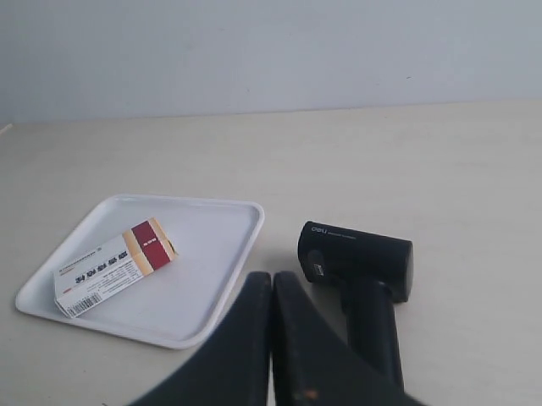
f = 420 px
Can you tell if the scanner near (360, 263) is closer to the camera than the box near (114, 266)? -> yes
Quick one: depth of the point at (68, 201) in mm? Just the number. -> 646
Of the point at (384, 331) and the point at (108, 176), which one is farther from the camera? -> point at (108, 176)
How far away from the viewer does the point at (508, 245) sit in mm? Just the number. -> 391
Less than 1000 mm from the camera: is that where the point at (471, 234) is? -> yes
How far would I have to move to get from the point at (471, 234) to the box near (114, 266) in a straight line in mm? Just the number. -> 367
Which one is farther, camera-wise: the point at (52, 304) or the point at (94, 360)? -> point at (52, 304)
